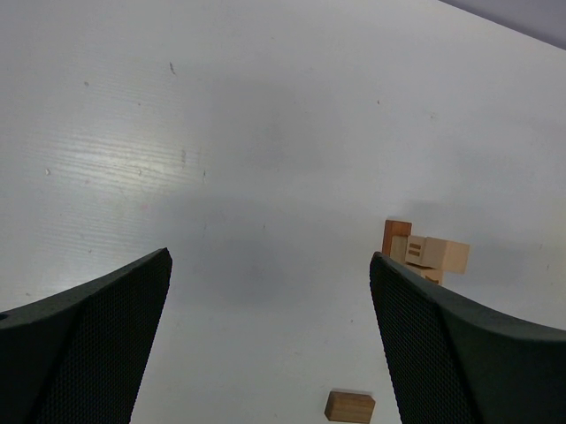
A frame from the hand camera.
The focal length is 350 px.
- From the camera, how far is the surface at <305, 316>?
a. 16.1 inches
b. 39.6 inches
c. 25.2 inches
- a.
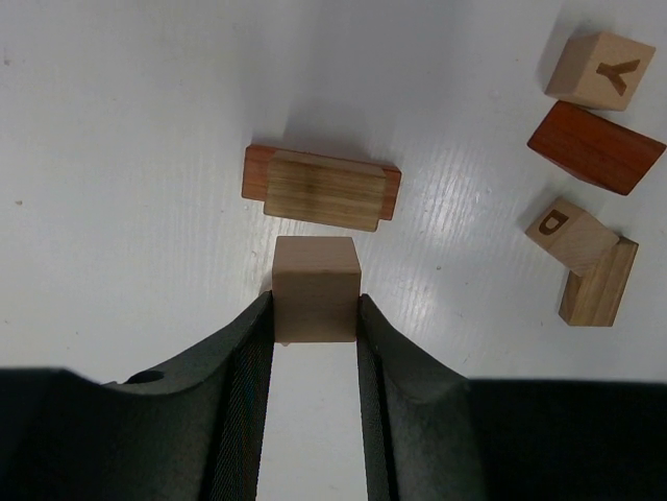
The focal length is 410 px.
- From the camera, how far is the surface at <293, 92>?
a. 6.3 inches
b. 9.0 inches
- b.
